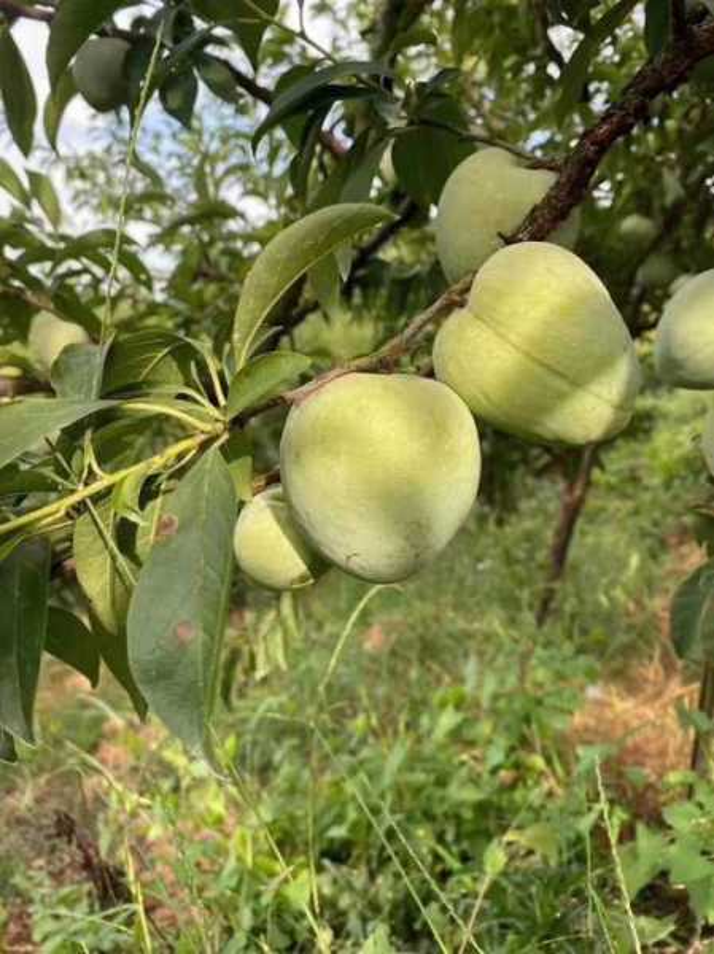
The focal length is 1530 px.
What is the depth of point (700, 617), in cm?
71.9
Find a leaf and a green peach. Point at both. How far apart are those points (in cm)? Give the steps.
Leaf: pixel (185, 601), depth ~ 46.7 cm
Green peach: pixel (380, 471), depth ~ 49.2 cm
Offset in the image plane ~ 7.2 cm
Depth offset = 49.2 - 46.7 = 2.5 cm
Straight-line distance = sqrt(offset in the image plane**2 + depth offset**2) = sqrt(7.2**2 + 2.5**2) = 7.6 cm
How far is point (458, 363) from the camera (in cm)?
51.6
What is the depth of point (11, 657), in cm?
54.1
